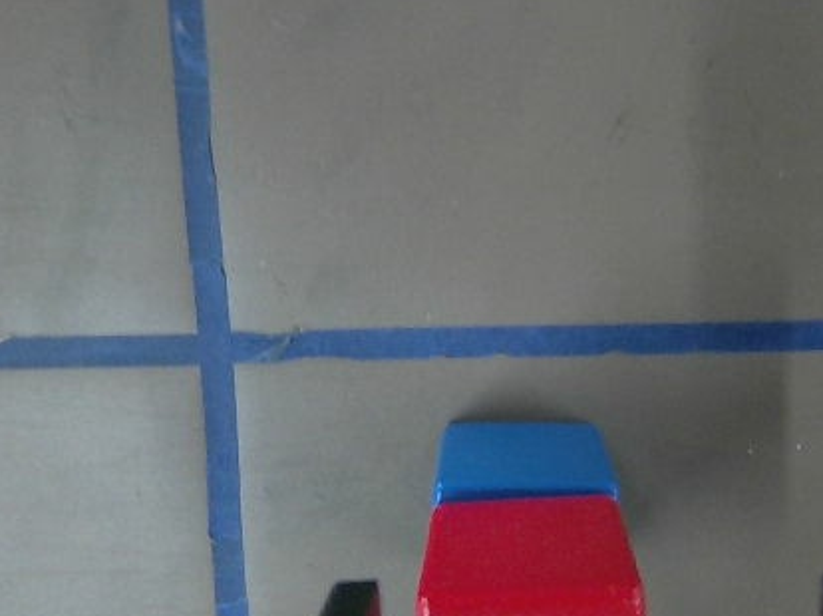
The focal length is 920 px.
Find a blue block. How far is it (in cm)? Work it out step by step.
Pixel: (492, 460)
Edge pixels: (438, 464), (607, 457)
Size in the image = √((607 - 438)² + (464 - 457)²) = 169 px
Real size ≈ 4.7 cm
Depth = focal length × real size / size in the image = 920 × 4.7 / 169 = 25.6 cm
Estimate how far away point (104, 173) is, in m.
0.27
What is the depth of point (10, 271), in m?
0.28
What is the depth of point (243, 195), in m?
0.27
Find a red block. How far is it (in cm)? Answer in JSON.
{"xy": [531, 593], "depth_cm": 19.7}
